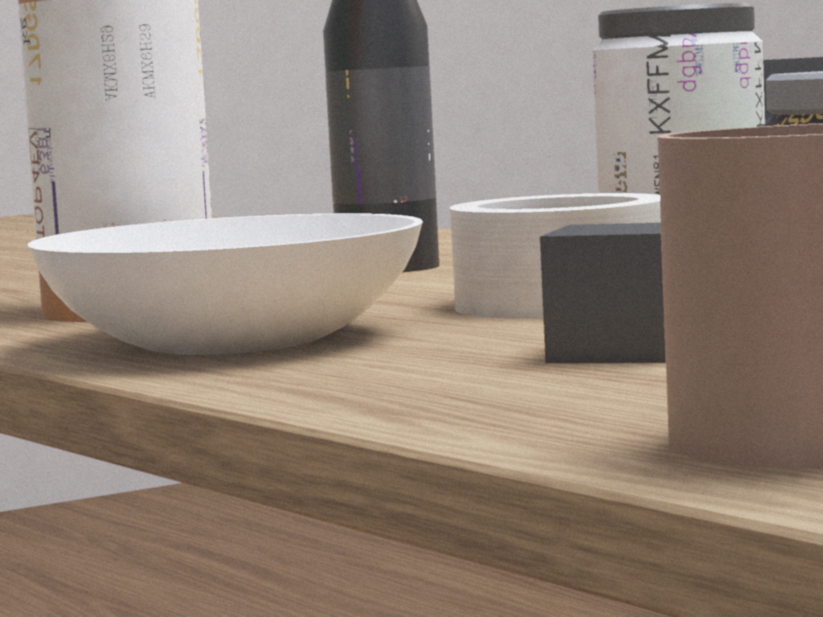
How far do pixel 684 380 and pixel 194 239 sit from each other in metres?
0.41

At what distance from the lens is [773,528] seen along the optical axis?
18.12 inches

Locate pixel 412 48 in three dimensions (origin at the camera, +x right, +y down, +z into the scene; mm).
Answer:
(1, -146, 1077)

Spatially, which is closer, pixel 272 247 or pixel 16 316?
pixel 272 247

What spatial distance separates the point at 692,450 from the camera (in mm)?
541

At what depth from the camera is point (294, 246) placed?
2.468 feet

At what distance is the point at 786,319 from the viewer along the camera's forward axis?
517mm

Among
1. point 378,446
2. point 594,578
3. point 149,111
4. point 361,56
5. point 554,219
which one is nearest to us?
point 594,578

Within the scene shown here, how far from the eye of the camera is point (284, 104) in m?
4.22

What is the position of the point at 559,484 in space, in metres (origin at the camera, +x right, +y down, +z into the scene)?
(0.040, 0.048, 0.522)

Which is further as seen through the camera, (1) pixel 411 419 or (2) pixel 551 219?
(2) pixel 551 219

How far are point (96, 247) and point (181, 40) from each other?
12.2 centimetres

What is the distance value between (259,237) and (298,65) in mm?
3361

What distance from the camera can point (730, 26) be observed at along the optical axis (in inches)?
38.63

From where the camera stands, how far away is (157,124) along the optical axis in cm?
92.5

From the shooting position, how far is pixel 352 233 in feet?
2.91

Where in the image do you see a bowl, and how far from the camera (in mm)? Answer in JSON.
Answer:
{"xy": [227, 279], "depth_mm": 751}

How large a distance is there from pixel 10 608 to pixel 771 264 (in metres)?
2.87
